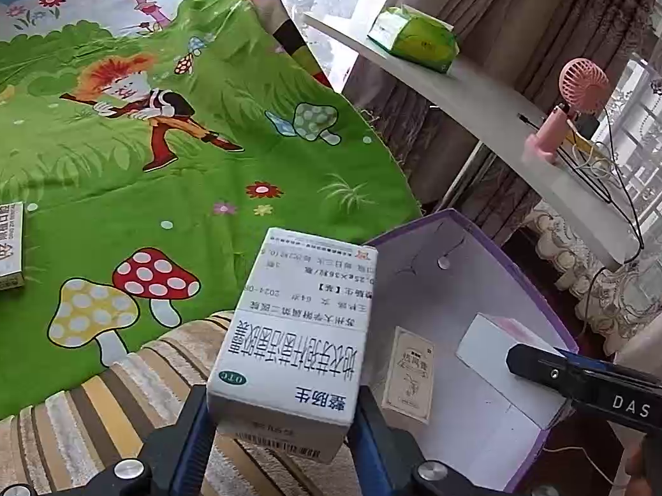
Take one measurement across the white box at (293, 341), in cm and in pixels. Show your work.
True size ≈ 3.9 cm
Edges: (231, 326), (362, 358)
Size in pixels = √((362 - 231)² + (358 - 326)²) = 135 px
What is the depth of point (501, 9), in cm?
77.0
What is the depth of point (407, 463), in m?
0.082
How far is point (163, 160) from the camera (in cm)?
36.0
